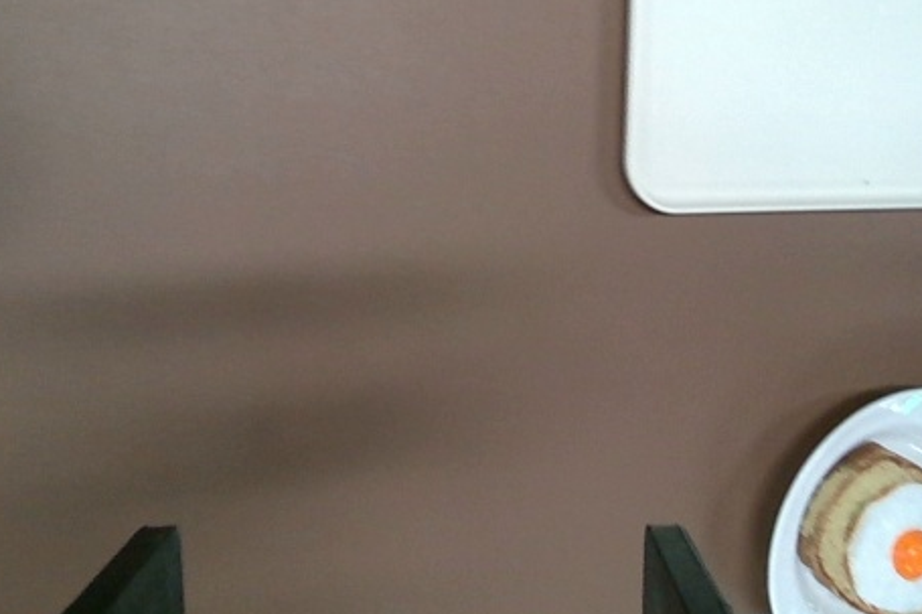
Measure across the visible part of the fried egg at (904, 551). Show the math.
Real size ≈ 9.2 cm
Edge pixels: (904, 485), (904, 612)
Size in the image = 612 - 485 = 127 px
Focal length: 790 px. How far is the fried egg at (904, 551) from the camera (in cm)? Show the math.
Depth = focal length × real size / size in the image = 790 × 9.2 / 127 = 57.2 cm
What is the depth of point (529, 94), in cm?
45.4
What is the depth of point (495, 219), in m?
0.459
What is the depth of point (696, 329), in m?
0.508
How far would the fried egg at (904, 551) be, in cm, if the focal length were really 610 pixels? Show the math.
Depth = focal length × real size / size in the image = 610 × 9.2 / 127 = 44.2 cm
